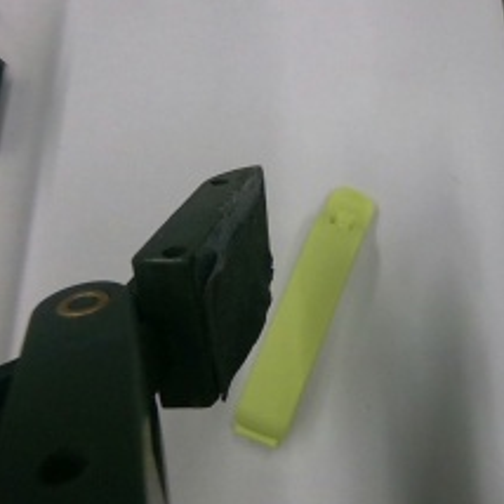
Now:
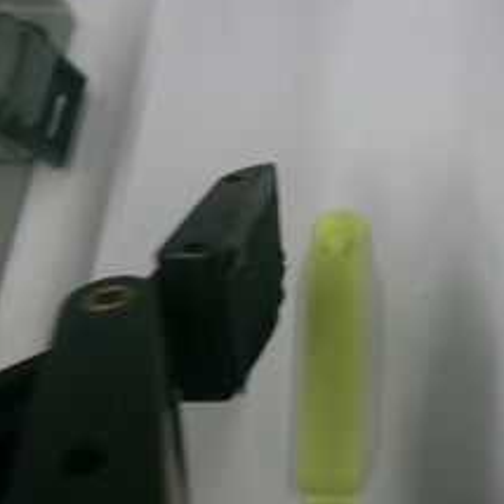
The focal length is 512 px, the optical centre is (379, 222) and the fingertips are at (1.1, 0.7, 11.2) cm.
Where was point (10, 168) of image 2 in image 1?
out of view
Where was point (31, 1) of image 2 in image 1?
out of view
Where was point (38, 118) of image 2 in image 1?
out of view
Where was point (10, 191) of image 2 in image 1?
out of view
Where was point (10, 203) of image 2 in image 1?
out of view
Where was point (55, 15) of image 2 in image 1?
out of view
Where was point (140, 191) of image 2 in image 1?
[68, 170]
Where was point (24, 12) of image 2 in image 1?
out of view
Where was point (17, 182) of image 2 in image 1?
out of view
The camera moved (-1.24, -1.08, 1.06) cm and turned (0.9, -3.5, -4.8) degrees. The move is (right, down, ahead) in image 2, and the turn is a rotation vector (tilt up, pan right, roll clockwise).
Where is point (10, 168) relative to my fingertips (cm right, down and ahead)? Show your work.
In image 1: out of view, so can't triangulate
Estimated depth ≈ 12.3 cm
Right of the camera = (x - centre x) · depth / focal length = (10 - 379) · 12.3 / 512 = -8.9 cm
Down from the camera = (y - centre y) · depth / focal length = (168 - 222) · 12.3 / 512 = -1.3 cm
From the fingertips = (right, down, depth) - fingertips = (-8.9, -1.3, 12.3) - (1.1, 0.7, 11.2) = (-10.0, -2.0, 1.1) cm
Between the fingers? no
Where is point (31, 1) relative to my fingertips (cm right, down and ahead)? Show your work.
In image 1: out of view, so can't triangulate
Estimated depth ≈ 12.6 cm
Right of the camera = (x - centre x) · depth / focal length = (31 - 379) · 12.6 / 512 = -8.6 cm
Down from the camera = (y - centre y) · depth / focal length = (1 - 222) · 12.6 / 512 = -5.4 cm
From the fingertips = (right, down, depth) - fingertips = (-8.6, -5.4, 12.6) - (1.1, 0.7, 11.2) = (-9.7, -6.1, 1.4) cm
Between the fingers? no
